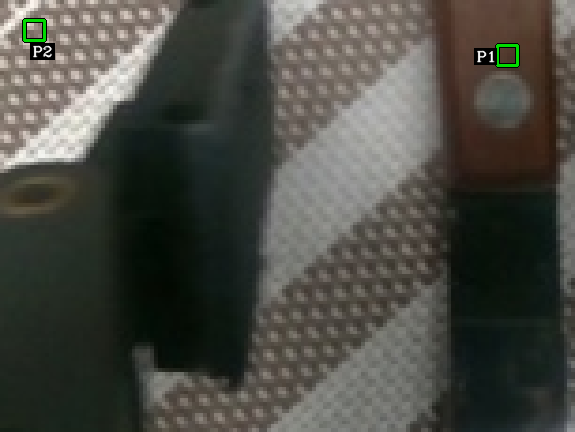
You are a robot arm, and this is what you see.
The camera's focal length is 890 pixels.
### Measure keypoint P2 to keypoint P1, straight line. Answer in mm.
56

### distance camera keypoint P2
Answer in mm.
109

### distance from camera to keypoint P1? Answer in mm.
95

